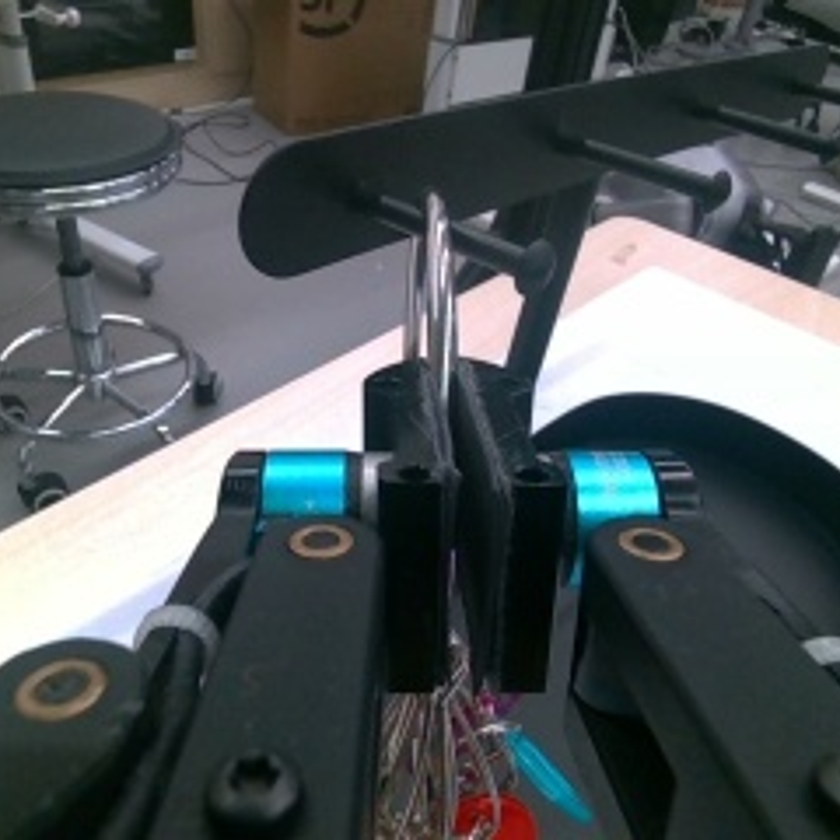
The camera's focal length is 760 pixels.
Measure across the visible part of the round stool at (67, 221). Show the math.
Physical size ~ 51.8 cm
Edge pixels: (34, 93), (123, 432)
Size in pixels = sqrt((123 - 34)**2 + (432 - 93)**2) = 350 px
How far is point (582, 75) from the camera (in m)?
1.207
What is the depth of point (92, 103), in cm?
101.3
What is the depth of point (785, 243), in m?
1.772
